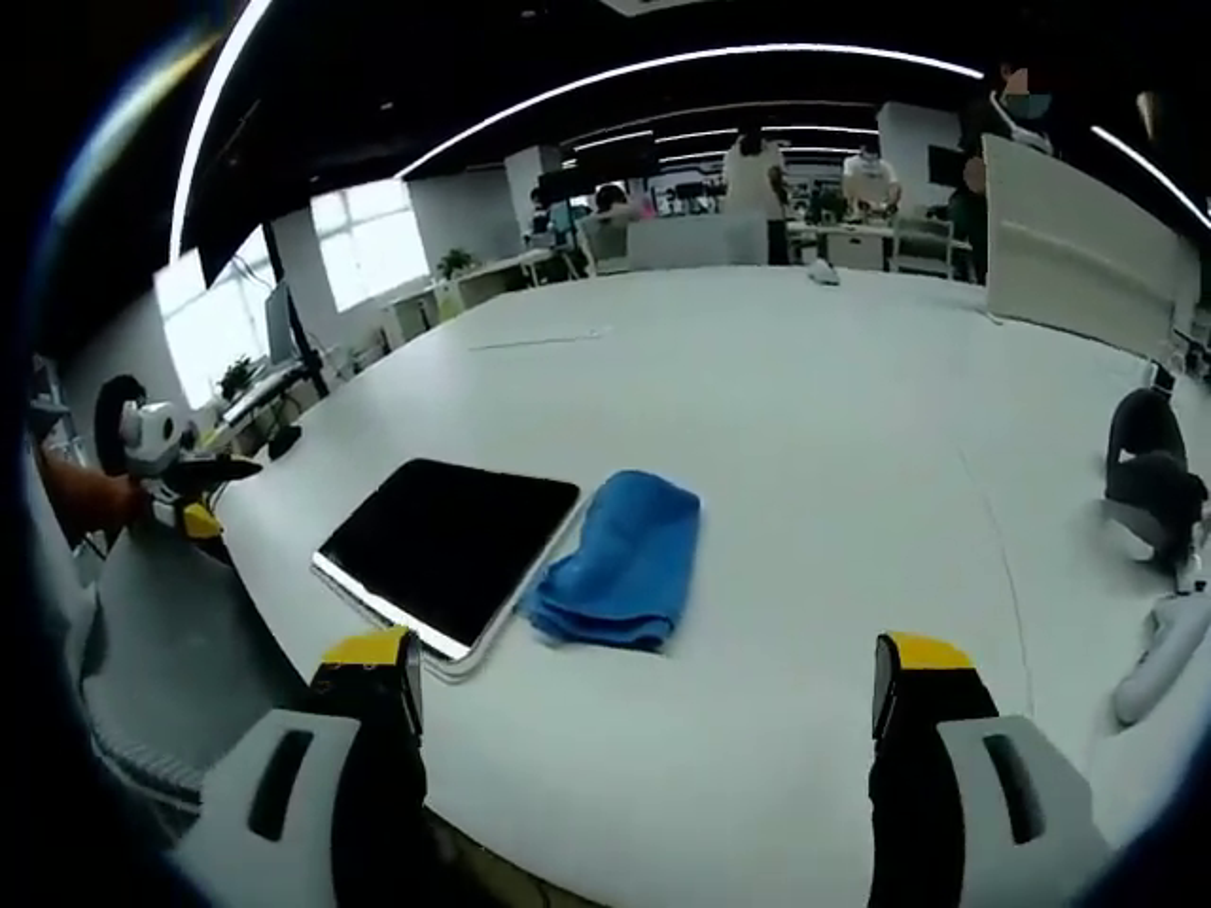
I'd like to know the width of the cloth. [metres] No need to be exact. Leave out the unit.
0.06

